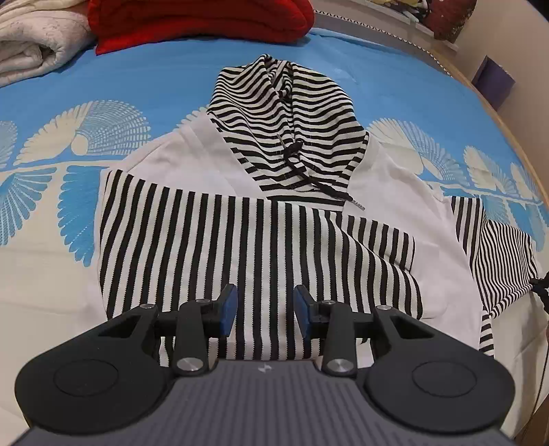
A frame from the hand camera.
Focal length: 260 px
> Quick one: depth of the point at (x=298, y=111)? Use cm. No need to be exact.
Depth: 38 cm.
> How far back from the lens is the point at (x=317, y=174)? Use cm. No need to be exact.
33 cm.
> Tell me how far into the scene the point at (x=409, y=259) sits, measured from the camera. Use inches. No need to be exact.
About 11 in.
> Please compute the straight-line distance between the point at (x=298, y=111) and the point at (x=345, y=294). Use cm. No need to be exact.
Around 28 cm, point to point.
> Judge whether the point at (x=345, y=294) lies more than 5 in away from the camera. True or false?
True
